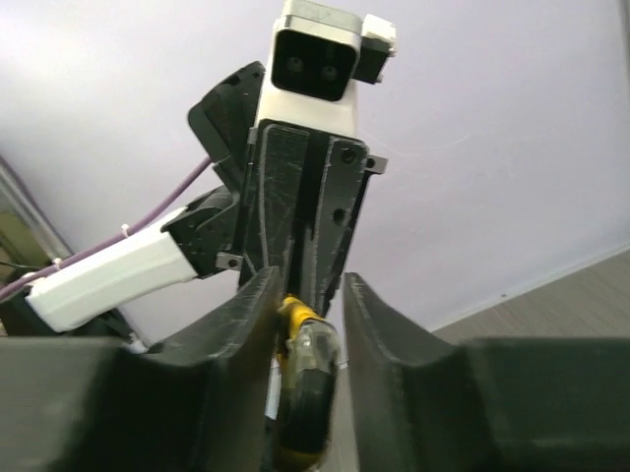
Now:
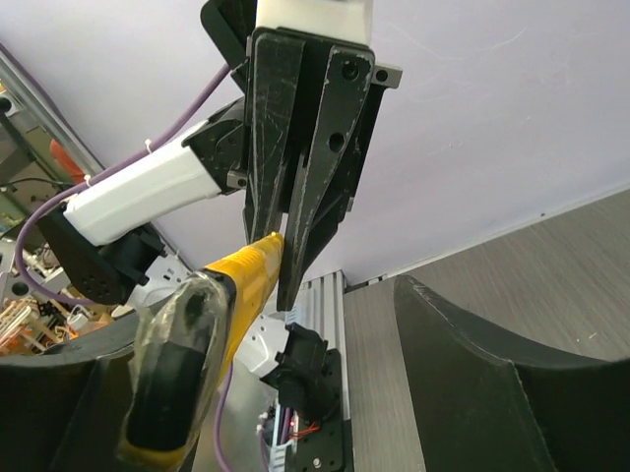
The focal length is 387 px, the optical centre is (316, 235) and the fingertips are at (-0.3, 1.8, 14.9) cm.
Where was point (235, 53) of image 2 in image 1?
[217, 149]
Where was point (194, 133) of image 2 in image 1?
[173, 219]
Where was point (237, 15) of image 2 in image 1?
[222, 117]
